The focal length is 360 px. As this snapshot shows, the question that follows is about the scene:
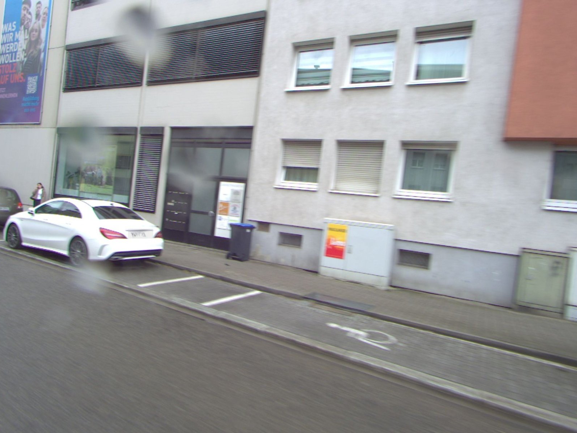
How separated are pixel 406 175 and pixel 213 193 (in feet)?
19.8

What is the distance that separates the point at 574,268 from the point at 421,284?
295 centimetres

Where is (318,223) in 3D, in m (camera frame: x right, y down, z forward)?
(0.82, 0.18, 10.04)

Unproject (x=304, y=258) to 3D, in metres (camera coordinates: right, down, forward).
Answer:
(0.46, 1.16, 10.18)

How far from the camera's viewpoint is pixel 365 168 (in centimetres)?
984

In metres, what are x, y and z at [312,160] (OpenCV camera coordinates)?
(0.69, -1.58, 10.50)

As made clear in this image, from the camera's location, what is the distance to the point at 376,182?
9695mm

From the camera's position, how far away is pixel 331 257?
363 inches

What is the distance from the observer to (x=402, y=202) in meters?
9.19

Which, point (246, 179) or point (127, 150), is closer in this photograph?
point (246, 179)

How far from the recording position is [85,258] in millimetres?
7117

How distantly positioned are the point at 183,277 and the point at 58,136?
11946 millimetres

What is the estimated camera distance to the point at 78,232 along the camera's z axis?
7291 mm

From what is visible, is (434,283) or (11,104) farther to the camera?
(11,104)

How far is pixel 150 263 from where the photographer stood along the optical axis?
8.64 metres

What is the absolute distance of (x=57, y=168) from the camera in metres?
15.3

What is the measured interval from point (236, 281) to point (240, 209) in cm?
413

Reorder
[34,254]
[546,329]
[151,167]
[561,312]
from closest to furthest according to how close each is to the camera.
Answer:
1. [546,329]
2. [561,312]
3. [34,254]
4. [151,167]

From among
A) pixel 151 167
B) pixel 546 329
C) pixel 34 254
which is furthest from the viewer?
pixel 151 167

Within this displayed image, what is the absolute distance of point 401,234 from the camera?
9163 mm

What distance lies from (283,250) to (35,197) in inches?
465

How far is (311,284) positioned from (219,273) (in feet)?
6.88
